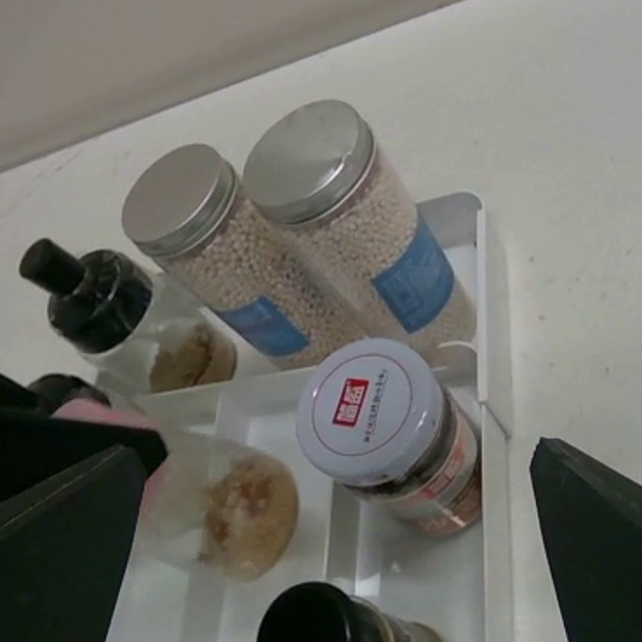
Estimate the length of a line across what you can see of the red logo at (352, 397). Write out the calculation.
True span ≈ 2.0 cm
Opposite edges: (344, 425), (358, 380)
Span in the image = √((358 − 344)² + (425 − 380)²) = 47 px
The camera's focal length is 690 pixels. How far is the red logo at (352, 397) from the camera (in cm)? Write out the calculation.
Depth = focal length × true span ÷ span in the image = 690 × 2.0 ÷ 47 = 29.4 cm
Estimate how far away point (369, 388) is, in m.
0.28
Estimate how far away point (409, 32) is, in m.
0.55
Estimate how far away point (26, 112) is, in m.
0.74
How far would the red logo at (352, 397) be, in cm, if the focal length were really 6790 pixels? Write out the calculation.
Depth = focal length × true span ÷ span in the image = 6790 × 2.0 ÷ 47 = 288.9 cm
